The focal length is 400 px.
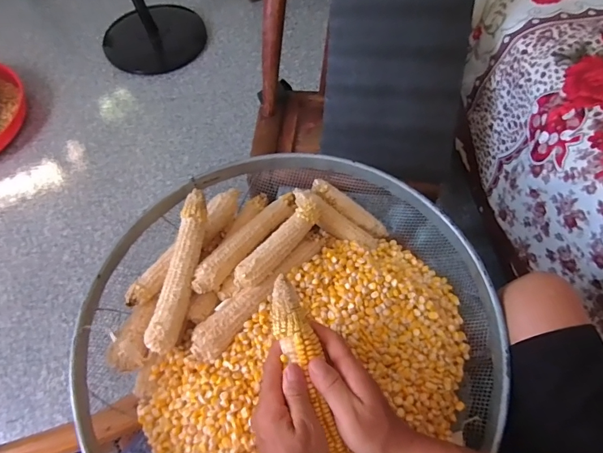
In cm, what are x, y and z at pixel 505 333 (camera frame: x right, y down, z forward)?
(24.4, 12.8, 47.3)

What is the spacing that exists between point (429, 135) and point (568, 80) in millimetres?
219

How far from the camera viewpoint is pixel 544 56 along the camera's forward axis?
653mm

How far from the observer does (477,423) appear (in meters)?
0.46

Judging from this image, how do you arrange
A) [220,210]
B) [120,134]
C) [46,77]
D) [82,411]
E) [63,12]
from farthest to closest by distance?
[63,12], [46,77], [120,134], [220,210], [82,411]

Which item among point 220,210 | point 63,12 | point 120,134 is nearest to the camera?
point 220,210

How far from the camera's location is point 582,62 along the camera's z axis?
24.67 inches

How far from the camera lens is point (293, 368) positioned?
0.39 metres

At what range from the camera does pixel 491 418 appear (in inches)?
17.66

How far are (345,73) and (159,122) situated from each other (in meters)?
0.75

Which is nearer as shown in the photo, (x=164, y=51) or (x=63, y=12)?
(x=164, y=51)

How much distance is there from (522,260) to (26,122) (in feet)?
4.76

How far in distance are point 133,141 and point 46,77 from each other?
45.9 centimetres

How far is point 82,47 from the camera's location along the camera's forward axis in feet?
4.68

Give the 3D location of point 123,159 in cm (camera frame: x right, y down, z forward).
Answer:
(-53.4, -19.9, 118.7)

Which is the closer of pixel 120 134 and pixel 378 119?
pixel 378 119

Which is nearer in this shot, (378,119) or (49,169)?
(378,119)

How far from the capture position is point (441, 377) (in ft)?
1.55

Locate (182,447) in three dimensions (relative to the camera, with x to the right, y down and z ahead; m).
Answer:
(-0.136, 0.253, 0.454)

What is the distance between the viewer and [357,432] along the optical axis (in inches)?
14.50

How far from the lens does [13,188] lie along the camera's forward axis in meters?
1.15

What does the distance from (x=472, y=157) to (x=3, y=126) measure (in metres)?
1.37

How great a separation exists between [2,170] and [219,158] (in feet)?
2.12
